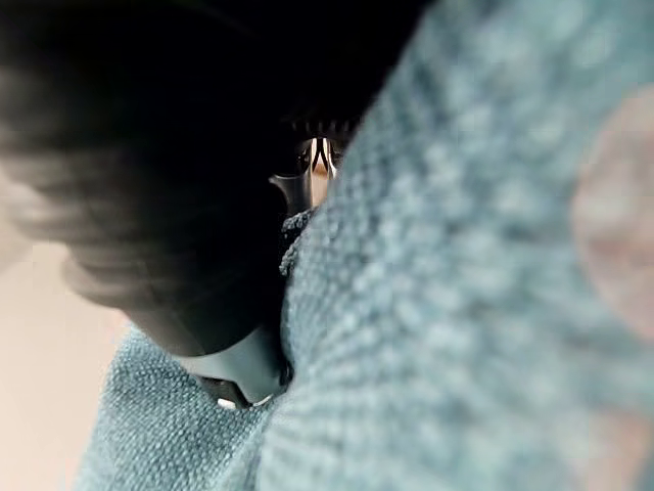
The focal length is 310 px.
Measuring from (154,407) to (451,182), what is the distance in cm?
11.6

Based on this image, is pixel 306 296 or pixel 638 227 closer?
pixel 638 227

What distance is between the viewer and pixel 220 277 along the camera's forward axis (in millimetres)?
66

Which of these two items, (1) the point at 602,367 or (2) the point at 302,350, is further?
(2) the point at 302,350

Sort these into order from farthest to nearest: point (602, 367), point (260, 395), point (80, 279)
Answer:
point (260, 395)
point (80, 279)
point (602, 367)

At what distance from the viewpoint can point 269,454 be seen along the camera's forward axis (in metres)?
0.07

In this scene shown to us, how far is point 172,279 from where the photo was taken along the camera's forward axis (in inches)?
2.46

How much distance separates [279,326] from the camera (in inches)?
3.32

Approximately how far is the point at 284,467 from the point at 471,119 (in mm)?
73

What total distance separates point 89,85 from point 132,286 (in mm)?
37

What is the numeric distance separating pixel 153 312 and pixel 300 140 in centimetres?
5.0

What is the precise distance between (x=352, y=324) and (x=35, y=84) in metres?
0.06

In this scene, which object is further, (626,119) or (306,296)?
(306,296)

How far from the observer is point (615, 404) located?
0.03 metres

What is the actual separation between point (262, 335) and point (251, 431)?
34 millimetres

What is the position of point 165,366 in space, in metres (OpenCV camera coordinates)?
(-0.055, 0.039, 0.111)

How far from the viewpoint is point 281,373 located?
95 mm

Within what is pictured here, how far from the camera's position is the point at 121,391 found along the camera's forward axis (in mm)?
111

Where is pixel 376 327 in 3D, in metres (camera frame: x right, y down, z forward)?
(0.009, 0.011, 0.050)

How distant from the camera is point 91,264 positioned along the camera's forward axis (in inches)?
2.34

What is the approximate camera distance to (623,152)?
35 mm

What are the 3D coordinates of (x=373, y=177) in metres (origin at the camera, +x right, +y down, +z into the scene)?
(0.010, -0.014, 0.055)

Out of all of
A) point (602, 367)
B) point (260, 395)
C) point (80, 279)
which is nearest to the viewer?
point (602, 367)
